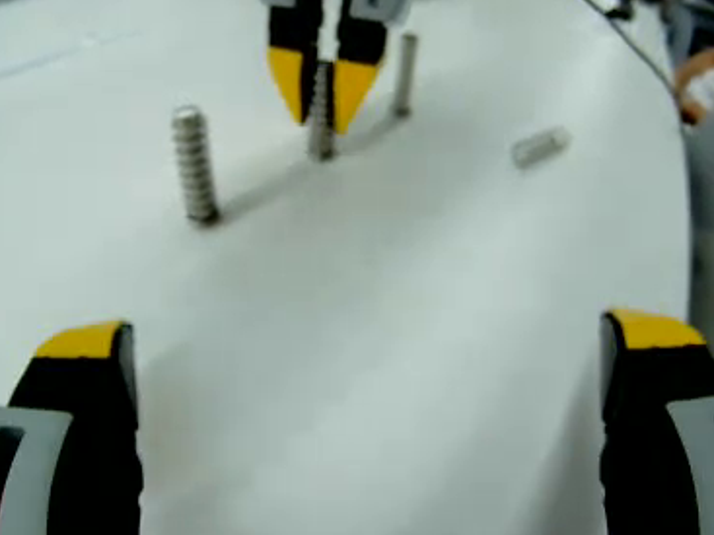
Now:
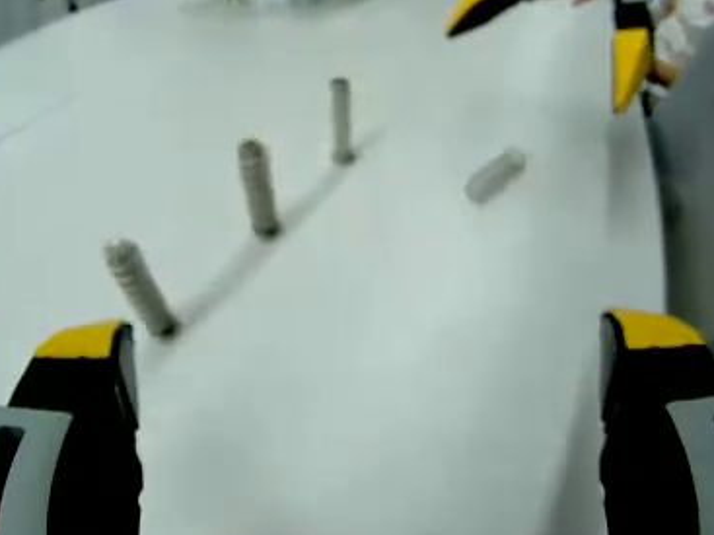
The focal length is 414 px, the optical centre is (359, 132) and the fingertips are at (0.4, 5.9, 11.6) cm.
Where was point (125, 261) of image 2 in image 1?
[190, 124]
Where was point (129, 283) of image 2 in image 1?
[188, 150]
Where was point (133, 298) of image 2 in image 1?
[186, 170]
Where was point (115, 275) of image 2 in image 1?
[176, 139]
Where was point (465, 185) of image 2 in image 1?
[511, 150]
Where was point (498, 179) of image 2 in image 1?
[542, 150]
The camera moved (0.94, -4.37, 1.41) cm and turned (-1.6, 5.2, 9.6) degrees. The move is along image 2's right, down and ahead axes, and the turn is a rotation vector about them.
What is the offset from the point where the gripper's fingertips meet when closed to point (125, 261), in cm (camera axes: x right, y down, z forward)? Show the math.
Match in image 1: (190, 124)
Lens distortion: too large to triangulate
Depth by eye: about 13.4 cm
Right of the camera: about -8.9 cm
Down from the camera: about 4.9 cm
Offset = (right, down, depth) - fingertips = (-8.9, 4.9, 13.4) - (0.4, 5.9, 11.6) = (-9.3, -1.0, 1.8) cm
Between the fingers? no
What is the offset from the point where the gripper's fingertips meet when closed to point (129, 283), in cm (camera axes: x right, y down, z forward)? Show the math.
Match in image 1: (188, 150)
Lens distortion: too large to triangulate
Depth by eye: about 13.8 cm
Right of the camera: about -9.1 cm
Down from the camera: about 6.0 cm
Offset = (right, down, depth) - fingertips = (-9.1, 6.0, 13.8) - (0.4, 5.9, 11.6) = (-9.5, 0.1, 2.2) cm
Between the fingers? no
